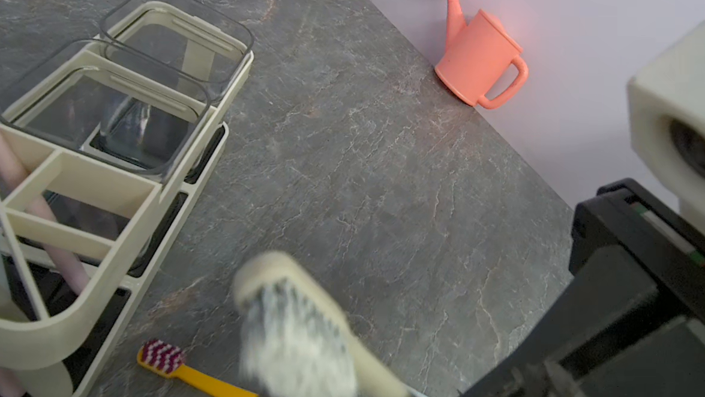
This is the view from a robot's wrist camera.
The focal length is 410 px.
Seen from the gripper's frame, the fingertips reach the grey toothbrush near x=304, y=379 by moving 0.02 meters to the left, 0.03 meters up and 0.02 meters back.
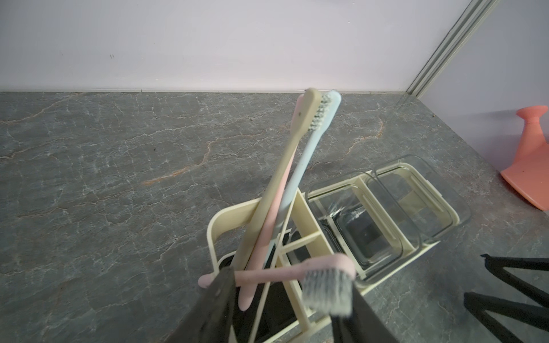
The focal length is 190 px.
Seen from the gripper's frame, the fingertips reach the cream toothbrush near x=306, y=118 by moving 0.02 meters to the right, 0.06 meters up and 0.04 meters forward.
